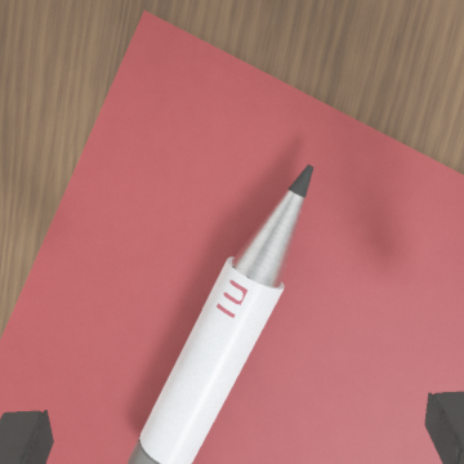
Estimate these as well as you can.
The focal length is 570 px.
**Question:** Please estimate how far the marker @ 222,337 lies ahead of the gripper tips along its pointing axis. (Unit: inches) No need to be exact.
**Answer:** Around 1 inch to go.

**Question:** how do i move the hand so it points straight at the spot at 268,32, left/right and up/down
(Unit: inches) No need to be exact.
**Answer:** That's 0 inches right and 3 inches up.

**Question:** What's the z-distance of the spot at 268,32 from the camera, in inches? No need to be exact.
**Answer:** About 6 inches.

